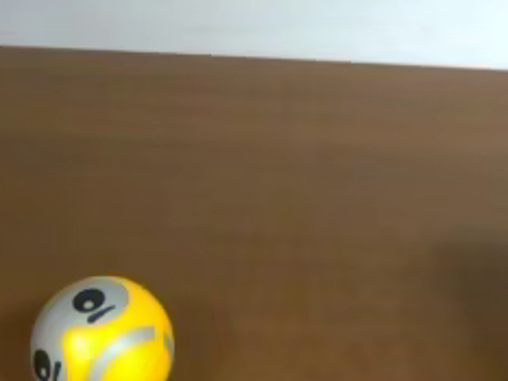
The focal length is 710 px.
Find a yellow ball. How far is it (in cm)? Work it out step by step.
Position in the image: (103, 334)
Edge pixels: (31, 349), (173, 349)
Size in pixels = 173 − 31 = 142 px
Physical size ≈ 5.6 cm
Distance = focal length × physical size / size in pixels = 710 × 5.6 / 142 = 28.0 cm
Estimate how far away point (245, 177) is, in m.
0.461
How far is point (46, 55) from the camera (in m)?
0.614
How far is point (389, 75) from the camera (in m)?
0.599
